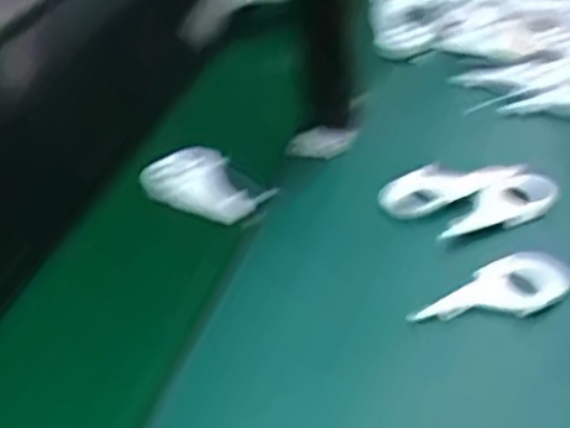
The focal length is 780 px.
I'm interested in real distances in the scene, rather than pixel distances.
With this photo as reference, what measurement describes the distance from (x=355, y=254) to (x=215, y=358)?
0.192 metres

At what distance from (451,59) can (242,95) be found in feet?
0.630

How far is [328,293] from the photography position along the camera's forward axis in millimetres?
595

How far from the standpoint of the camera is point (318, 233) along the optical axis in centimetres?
57.3

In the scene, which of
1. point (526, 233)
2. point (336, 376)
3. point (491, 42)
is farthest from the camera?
point (491, 42)

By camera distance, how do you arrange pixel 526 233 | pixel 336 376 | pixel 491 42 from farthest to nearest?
pixel 491 42 → pixel 336 376 → pixel 526 233

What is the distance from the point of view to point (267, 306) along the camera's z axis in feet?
2.094

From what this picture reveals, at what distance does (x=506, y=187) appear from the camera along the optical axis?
56.3 centimetres

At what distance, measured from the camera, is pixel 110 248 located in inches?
26.95

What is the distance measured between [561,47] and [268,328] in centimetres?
36.5

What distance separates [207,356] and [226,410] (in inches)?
2.13

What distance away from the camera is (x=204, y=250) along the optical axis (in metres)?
0.643

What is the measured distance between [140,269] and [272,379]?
14.8cm

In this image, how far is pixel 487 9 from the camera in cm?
74.2

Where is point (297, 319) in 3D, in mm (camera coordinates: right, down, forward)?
(10, 85, 628)

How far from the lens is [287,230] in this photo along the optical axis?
0.584 m

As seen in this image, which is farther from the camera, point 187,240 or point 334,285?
point 187,240

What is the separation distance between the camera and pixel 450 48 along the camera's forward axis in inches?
29.06

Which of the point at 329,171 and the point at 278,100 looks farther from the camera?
the point at 278,100

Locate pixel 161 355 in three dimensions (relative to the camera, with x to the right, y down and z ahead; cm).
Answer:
(-11.1, 12.7, 70.6)

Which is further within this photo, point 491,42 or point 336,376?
point 491,42

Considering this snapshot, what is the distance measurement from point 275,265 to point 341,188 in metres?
0.086

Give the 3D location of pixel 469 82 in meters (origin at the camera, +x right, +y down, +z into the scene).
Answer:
(0.162, -0.116, 0.680)
